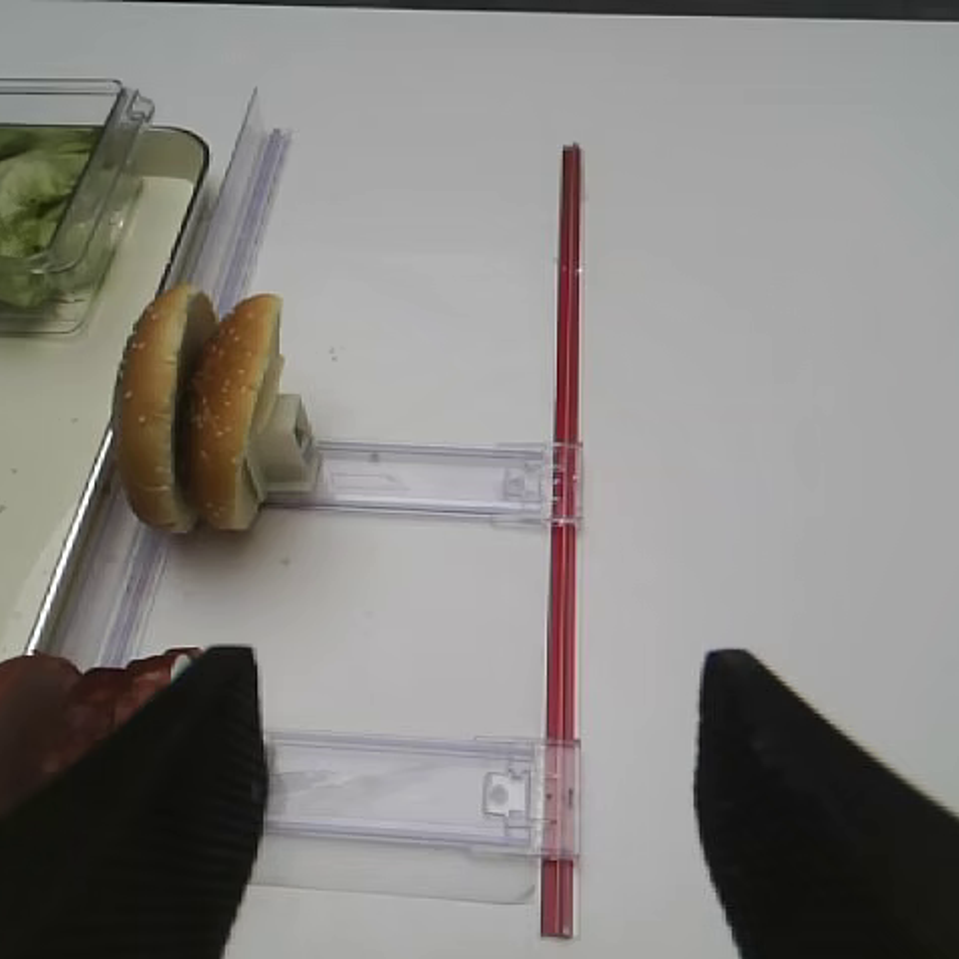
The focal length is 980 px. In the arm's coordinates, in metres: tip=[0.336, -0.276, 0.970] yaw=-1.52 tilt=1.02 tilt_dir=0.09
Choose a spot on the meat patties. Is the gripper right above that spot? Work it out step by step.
Meat patties: at (23, 732)
Going straight down, the gripper lands: below the image
Gap right in the image ≈ -0.139 m
Gap up in the image ≈ 0.059 m
Image right, in the arm's axes = (cos(yaw), sin(yaw)) = (cos(-1.52), sin(-1.52)) = (0.051, -0.999)
Image up, in the arm's axes = (-sin(yaw), cos(yaw)) = (0.999, 0.051)
Move = gap right × image right + gap up × image up = -0.139 × (0.051, -0.999) + 0.059 × (0.999, 0.051) = (0.052, 0.142) m
New position = tip + move = (0.336, -0.276) + (0.052, 0.142) = (0.388, -0.134) m
Distance to move = √(0.052² + 0.142²) = 0.151 m
Lined up (within 0.02 m)? 0.151 ≥ 0.02, so no
